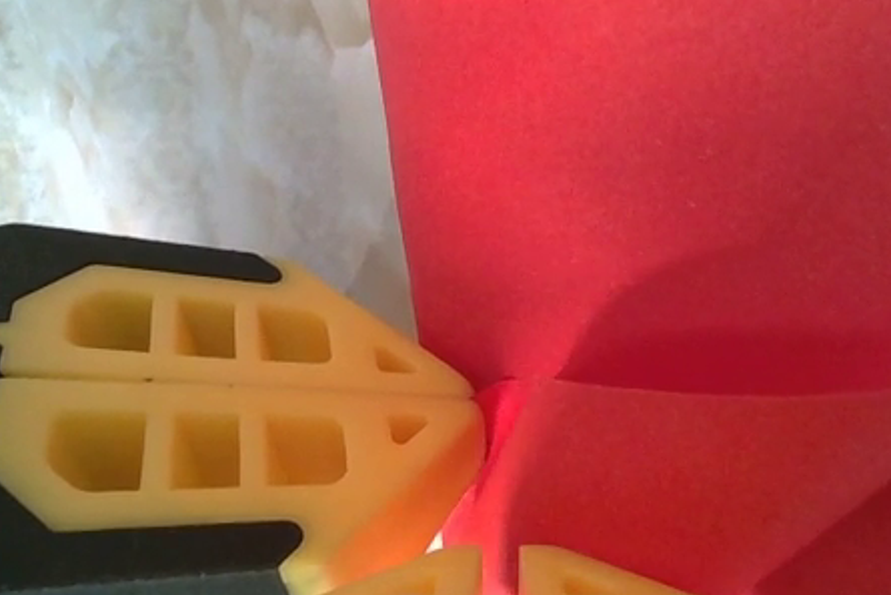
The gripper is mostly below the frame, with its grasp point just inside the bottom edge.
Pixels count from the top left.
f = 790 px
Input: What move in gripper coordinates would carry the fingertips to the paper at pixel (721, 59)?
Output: right: 2.2 cm, up: 5.8 cm and forward: 1.4 cm
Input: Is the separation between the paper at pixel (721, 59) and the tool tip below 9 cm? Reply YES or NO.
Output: YES
